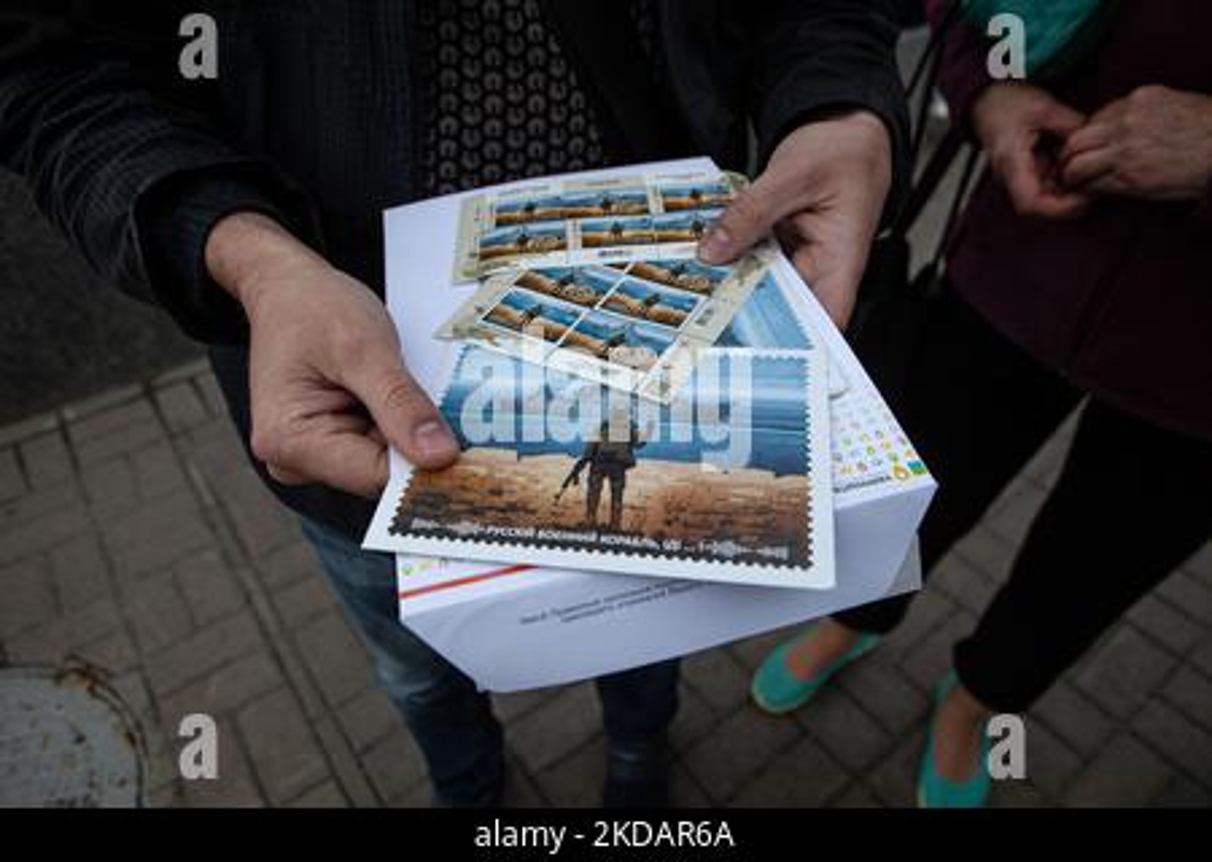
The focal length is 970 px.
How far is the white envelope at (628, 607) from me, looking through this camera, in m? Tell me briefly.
Roughly 0.361m from the viewpoint.
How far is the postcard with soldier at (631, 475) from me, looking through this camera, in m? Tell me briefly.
Roughly 0.370m from the viewpoint.
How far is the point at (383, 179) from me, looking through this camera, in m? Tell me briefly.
Roughly 0.448m from the viewpoint.
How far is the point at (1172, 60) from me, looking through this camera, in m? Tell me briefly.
Roughly 0.504m from the viewpoint.
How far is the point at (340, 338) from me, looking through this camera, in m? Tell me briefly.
Roughly 0.388m from the viewpoint.
